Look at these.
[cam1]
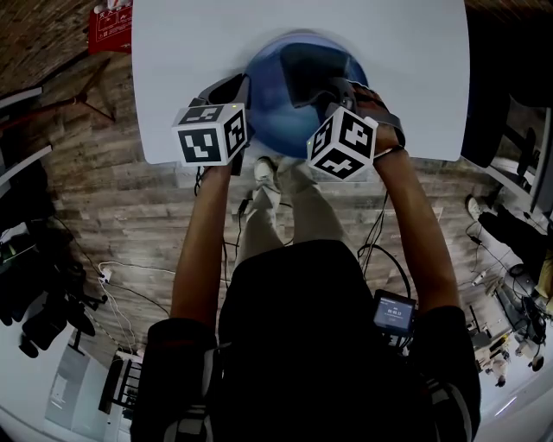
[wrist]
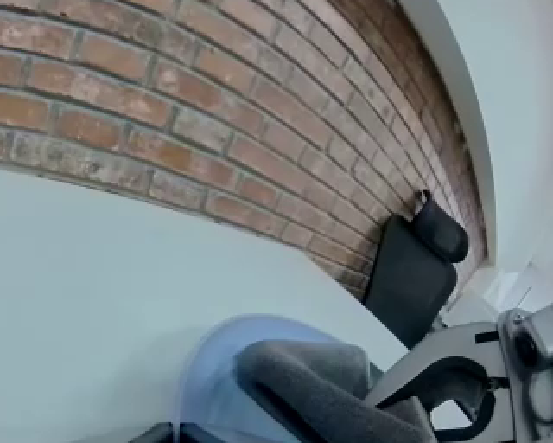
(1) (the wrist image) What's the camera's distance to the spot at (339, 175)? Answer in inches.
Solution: 29.7 inches
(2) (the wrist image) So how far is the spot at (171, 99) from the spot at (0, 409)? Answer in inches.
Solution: 19.0 inches
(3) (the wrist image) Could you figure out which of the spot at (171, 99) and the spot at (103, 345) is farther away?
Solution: the spot at (171, 99)
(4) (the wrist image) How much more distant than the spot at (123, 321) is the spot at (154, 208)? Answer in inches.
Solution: 11.6 inches
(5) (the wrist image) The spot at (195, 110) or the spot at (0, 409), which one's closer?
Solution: the spot at (0, 409)
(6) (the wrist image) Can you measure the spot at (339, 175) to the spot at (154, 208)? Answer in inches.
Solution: 19.6 inches
